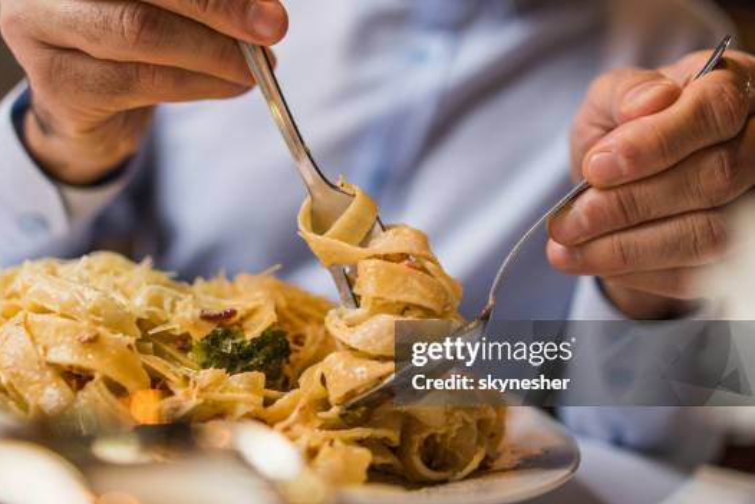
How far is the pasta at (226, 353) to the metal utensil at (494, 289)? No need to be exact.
about 10cm

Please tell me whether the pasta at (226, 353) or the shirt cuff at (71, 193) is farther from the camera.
the shirt cuff

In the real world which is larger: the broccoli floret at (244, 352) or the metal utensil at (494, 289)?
the metal utensil

